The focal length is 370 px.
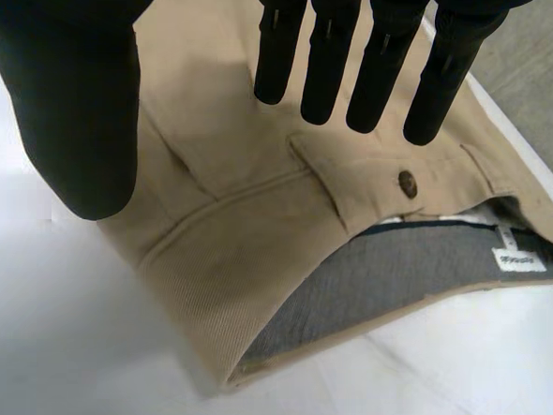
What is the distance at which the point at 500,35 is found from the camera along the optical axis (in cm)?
55.9

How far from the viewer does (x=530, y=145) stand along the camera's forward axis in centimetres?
54.2

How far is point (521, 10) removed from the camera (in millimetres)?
536

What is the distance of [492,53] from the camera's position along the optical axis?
0.570 m
